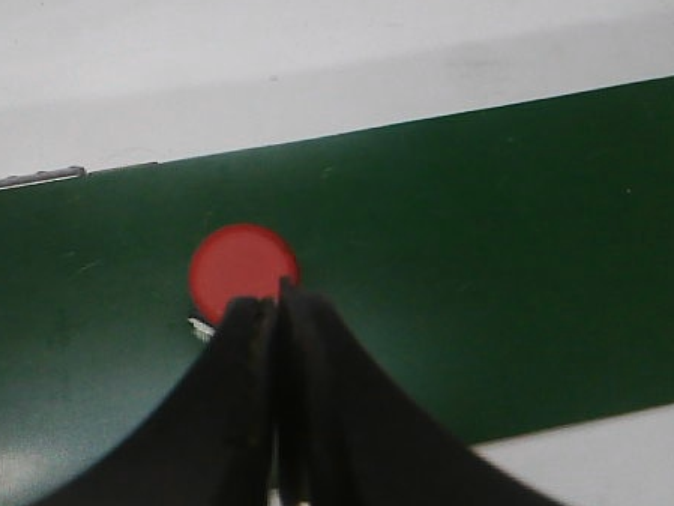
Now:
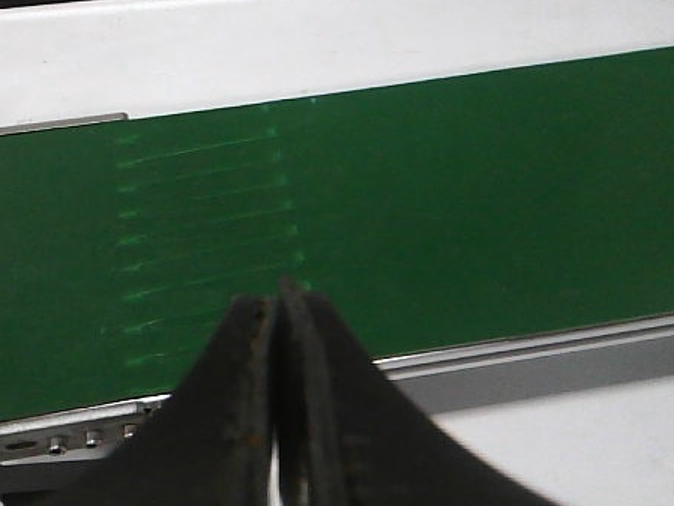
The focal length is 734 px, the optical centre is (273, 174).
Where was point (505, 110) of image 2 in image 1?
[494, 159]
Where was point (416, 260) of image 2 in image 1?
[396, 352]
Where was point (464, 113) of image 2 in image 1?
[451, 164]
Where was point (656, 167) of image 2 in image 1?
[643, 234]
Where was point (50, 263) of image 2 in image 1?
[15, 364]
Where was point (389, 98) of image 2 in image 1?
[372, 143]
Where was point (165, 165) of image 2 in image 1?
[131, 236]
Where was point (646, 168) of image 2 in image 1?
[632, 236]
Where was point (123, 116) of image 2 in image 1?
[80, 171]
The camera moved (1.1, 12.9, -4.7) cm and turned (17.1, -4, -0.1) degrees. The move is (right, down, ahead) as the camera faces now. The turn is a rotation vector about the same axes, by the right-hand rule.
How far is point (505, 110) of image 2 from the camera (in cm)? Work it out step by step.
Same point in image 1: (494, 159)
Lens distortion: small
Corrected for the turn = (494, 159) rotated by (-17.1, 4, 0.1) degrees = (562, 386)
Disparity in y = 386 - 110 = 276 px
Pixels from centre = 386 - 174 = 212 px
Depth = (focal length * move down - pixels from centre * move ahead) / disparity = (734 * 12.9 - 212 * (-4.7)) / 276 = (9468.6 - (-996.4)) / 276 = 10465 / 276 = 37.9 cm
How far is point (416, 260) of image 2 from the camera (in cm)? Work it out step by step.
Same point in image 1: (396, 352)
Lens distortion: small
Corrected for the turn = (396, 352) rotated by (-17.1, 4, 0.1) degrees = (469, 616)
Disparity in y = 616 - 260 = 356 px
Pixels from centre = 616 - 174 = 442 px
Depth = (focal length * move down - pixels from centre * move ahead) / disparity = (734 * 12.9 - 442 * (-4.7)) / 356 = (9468.6 - (-2077.4)) / 356 = 11546 / 356 = 32.4 cm
